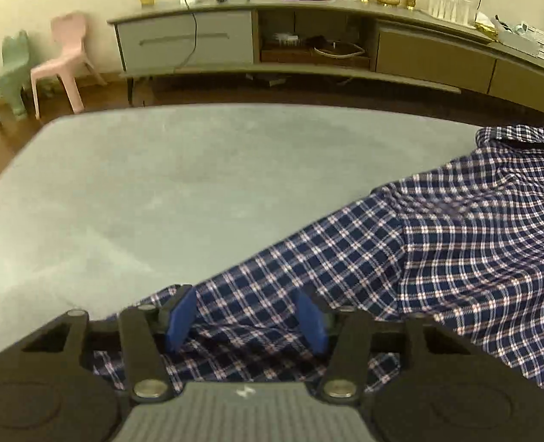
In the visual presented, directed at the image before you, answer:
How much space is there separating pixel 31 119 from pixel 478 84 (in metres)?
2.606

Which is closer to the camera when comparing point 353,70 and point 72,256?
point 72,256

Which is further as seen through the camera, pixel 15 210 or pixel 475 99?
pixel 475 99

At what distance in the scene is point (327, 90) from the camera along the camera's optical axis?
1508mm

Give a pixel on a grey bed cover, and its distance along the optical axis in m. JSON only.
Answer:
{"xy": [142, 187], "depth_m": 0.302}

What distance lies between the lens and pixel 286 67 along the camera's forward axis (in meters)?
1.365

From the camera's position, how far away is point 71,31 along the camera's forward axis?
143.0 centimetres

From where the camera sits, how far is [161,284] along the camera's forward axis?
0.745ft

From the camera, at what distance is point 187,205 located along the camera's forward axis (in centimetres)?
28.5

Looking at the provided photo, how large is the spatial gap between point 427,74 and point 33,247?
156.3 centimetres

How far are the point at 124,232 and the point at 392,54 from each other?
1.393m

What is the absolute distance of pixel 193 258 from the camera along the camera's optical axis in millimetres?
244

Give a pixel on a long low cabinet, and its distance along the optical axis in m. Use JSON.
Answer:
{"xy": [330, 41], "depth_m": 1.408}

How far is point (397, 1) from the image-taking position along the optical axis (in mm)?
1290

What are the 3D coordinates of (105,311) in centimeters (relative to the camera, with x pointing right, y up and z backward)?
(-12.2, -6.8, -20.6)

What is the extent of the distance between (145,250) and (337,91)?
1.496m

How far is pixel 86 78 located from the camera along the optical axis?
167.5cm

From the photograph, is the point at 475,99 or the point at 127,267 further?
the point at 475,99

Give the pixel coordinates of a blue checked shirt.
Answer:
(480,238)

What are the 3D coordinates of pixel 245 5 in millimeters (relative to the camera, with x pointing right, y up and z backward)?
(-97, 952, -1176)
